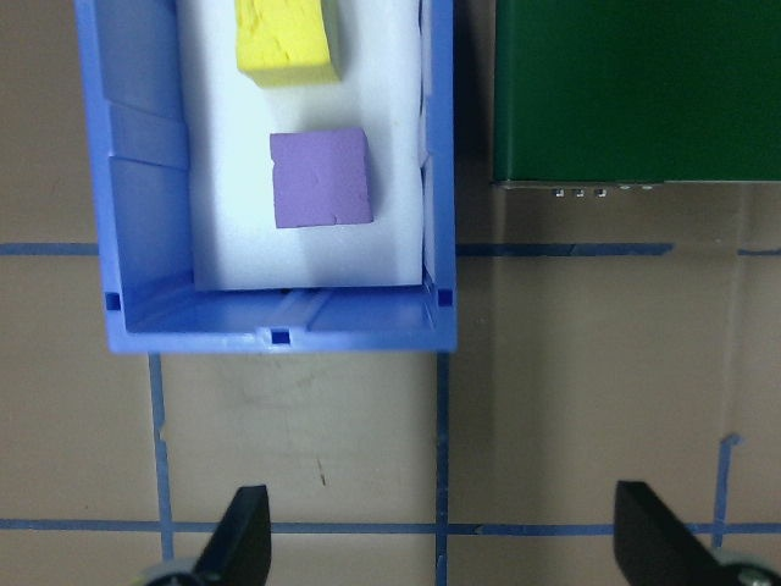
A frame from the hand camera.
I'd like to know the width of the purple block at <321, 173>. Approximately 6.2 cm
